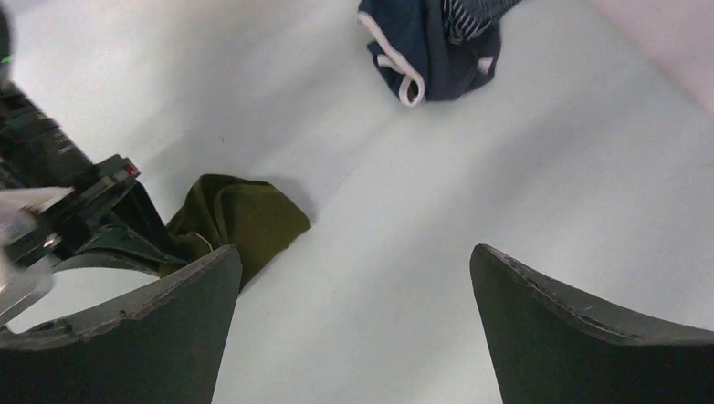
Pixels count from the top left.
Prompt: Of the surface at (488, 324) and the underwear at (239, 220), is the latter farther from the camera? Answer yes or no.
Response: Yes

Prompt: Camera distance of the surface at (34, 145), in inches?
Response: 8.7 inches

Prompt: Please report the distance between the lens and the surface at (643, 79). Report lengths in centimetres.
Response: 46.5 centimetres

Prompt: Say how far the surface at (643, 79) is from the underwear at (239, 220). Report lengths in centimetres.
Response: 48.9 centimetres

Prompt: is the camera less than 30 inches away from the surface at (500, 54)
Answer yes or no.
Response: Yes

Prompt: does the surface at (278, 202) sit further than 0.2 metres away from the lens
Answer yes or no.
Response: Yes

